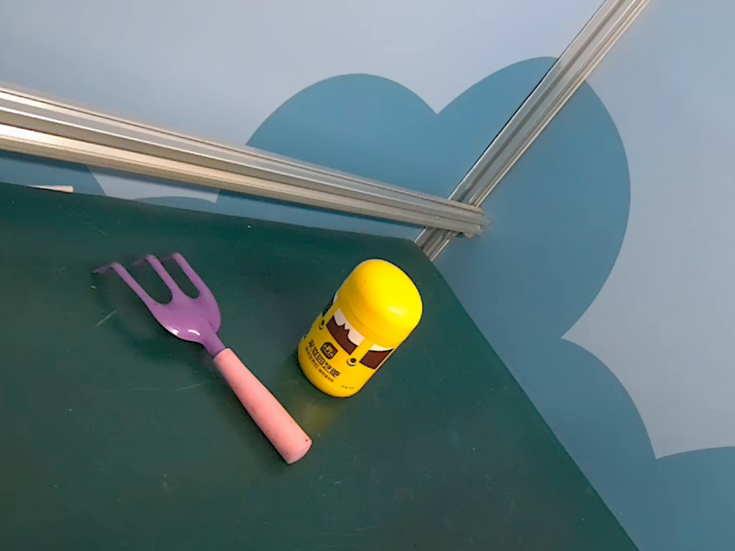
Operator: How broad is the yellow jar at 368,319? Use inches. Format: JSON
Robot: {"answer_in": 2.5}
